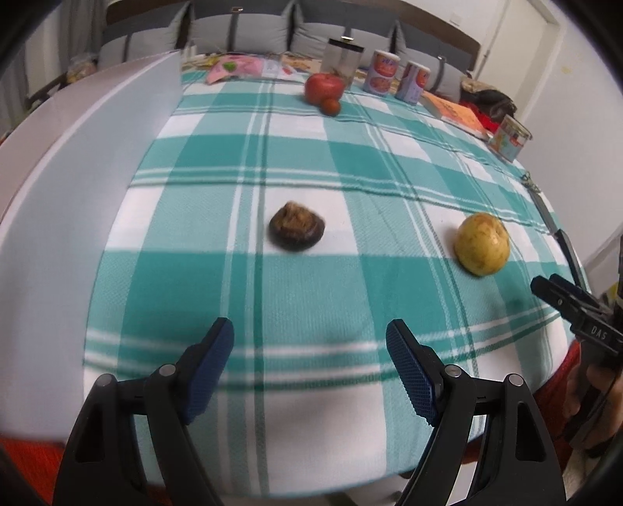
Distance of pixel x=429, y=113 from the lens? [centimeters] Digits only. 48.6
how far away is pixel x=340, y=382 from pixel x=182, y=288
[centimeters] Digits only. 12.3
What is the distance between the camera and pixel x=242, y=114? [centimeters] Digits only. 29.8
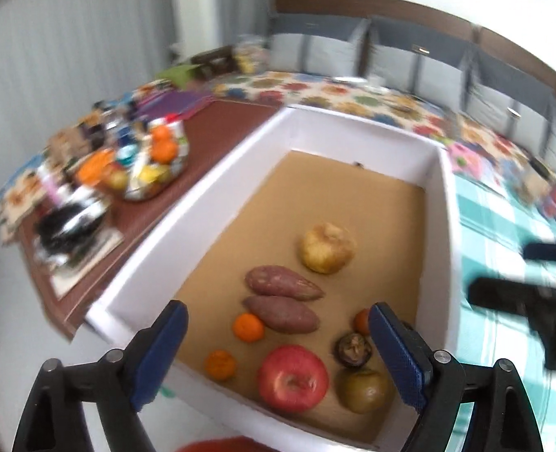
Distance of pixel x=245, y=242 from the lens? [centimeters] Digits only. 35.4
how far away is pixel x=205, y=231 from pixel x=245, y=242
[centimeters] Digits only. 6.2
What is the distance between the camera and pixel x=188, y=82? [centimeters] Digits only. 121.8
